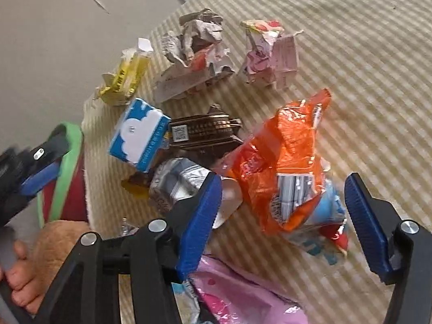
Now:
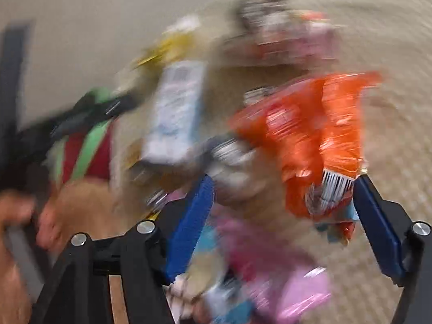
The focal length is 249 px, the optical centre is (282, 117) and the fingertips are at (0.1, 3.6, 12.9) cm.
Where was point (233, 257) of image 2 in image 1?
[207, 299]
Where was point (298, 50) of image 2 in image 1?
[257, 65]
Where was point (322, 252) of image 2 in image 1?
[300, 284]
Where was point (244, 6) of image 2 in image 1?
[193, 24]
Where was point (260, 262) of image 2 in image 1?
[235, 302]
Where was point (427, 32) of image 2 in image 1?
[397, 28]
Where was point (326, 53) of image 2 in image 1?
[288, 64]
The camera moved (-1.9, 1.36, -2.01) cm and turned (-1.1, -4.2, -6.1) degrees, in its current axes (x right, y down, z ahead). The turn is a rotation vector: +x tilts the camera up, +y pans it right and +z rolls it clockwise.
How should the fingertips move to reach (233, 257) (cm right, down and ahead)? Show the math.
Match in image 1: (207, 299)
Lens distortion: too large to triangulate
Estimated depth: about 15.9 cm
Right of the camera: about -3.6 cm
Down from the camera: about 10.3 cm
Offset = (right, down, depth) - fingertips = (-3.6, 10.3, 15.9) - (0.1, 3.6, 12.9) = (-3.7, 6.7, 3.0) cm
Is that point where the fingertips would close? no
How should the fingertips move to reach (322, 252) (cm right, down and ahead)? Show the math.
Match in image 1: (300, 284)
Lens distortion: too large to triangulate
Estimated depth: about 17.4 cm
Right of the camera: about 3.2 cm
Down from the camera: about 10.7 cm
Offset = (right, down, depth) - fingertips = (3.2, 10.7, 17.4) - (0.1, 3.6, 12.9) = (3.1, 7.1, 4.5) cm
Is that point where the fingertips would close? no
